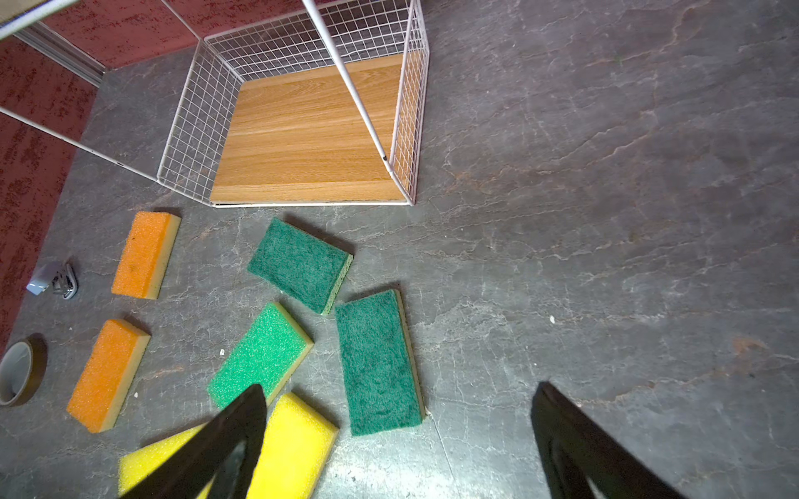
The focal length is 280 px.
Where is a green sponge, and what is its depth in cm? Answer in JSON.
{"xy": [381, 380], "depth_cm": 26.4}
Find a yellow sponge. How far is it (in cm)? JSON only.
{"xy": [140, 463], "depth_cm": 31.7}
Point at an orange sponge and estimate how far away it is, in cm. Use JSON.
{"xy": [104, 383], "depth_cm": 36.4}
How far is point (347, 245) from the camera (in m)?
0.33
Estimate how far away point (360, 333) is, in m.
0.28
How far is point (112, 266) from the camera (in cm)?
44.6
